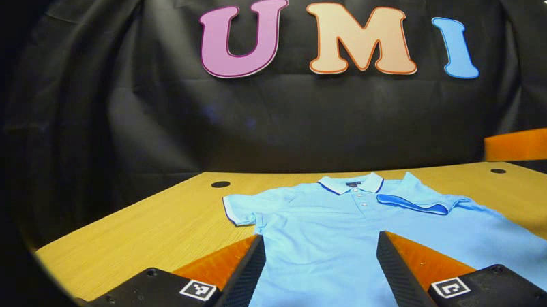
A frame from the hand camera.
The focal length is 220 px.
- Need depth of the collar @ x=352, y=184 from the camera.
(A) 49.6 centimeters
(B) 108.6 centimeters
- (A)
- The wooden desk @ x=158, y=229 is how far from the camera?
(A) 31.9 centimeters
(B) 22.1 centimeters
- (A)
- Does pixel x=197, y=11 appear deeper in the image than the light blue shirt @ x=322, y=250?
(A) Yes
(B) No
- (A)
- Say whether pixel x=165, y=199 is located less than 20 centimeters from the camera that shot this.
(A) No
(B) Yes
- (A)
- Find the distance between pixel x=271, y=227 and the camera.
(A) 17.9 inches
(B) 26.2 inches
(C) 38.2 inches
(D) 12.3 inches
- (D)
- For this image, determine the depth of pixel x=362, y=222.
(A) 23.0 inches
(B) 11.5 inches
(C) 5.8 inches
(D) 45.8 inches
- (B)
